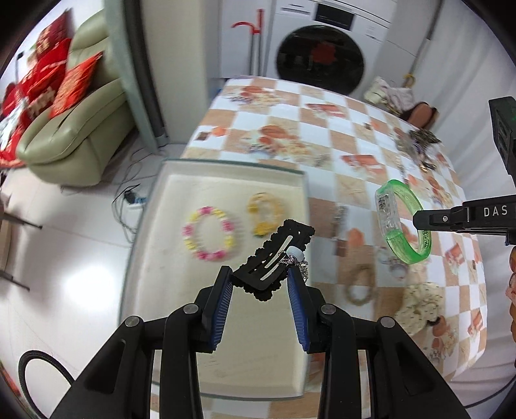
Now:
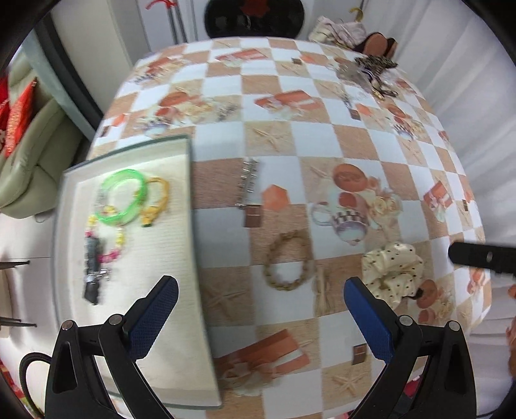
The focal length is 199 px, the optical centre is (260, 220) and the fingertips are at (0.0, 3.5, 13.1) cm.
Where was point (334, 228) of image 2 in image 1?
[389, 266]
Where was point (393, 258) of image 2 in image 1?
[427, 289]
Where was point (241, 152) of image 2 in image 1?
[333, 198]
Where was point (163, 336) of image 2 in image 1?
[247, 333]
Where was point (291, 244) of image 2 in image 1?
[363, 273]
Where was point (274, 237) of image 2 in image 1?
[353, 266]
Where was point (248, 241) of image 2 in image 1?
[336, 266]
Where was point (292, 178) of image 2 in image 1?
[366, 226]
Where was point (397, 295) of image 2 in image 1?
[424, 319]
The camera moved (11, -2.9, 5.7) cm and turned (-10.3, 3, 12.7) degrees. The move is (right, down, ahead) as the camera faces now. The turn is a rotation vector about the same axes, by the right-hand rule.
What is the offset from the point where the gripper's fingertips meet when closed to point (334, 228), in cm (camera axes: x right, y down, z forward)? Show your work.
Same point in image 1: (389, 266)
Lens distortion: too large to triangulate
Estimated depth ≈ 21.5 cm
Right of the camera ≈ 8.4 cm
Down from the camera ≈ 1.0 cm
From the fingertips = (right, down, depth) - fingertips = (8.4, 1.0, 21.5) - (0.0, 3.5, 13.1) = (8.4, -2.5, 8.4) cm
Is that point where the fingertips would close? no
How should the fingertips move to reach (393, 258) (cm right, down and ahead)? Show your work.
Same point in image 1: (427, 289)
Lens distortion: too large to triangulate
Estimated depth ≈ 15.9 cm
Right of the camera ≈ 12.9 cm
Down from the camera ≈ 3.7 cm
From the fingertips = (right, down, depth) - fingertips = (12.9, 3.7, 15.9) - (0.0, 3.5, 13.1) = (12.9, 0.2, 2.8) cm
Is that point where the fingertips would close? no
